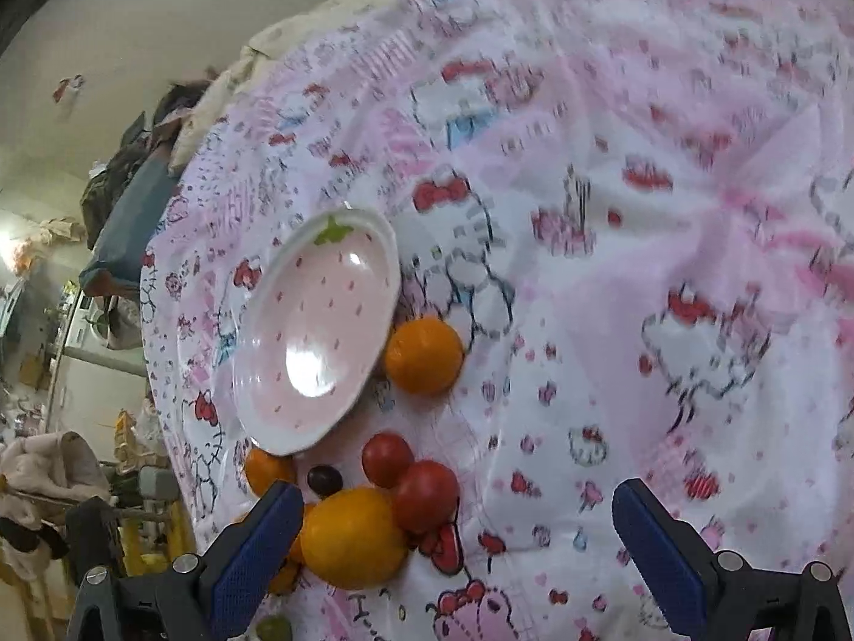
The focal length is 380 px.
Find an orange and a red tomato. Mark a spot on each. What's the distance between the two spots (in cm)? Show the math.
Orange: pixel (424, 352), depth: about 18.8 cm
Red tomato: pixel (428, 492), depth: about 17.5 cm
Offset in the image plane: about 6.8 cm
Depth offset = 18.8 - 17.5 = 1.3 cm
Total distance = sqrt(offset in the image plane^2 + depth offset^2) = sqrt(6.8^2 + 1.3^2) = 6.9 cm
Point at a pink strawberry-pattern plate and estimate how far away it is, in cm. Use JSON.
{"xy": [316, 322], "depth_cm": 29.0}
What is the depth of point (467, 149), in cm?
23.1
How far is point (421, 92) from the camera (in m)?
0.280
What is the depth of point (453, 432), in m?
0.197
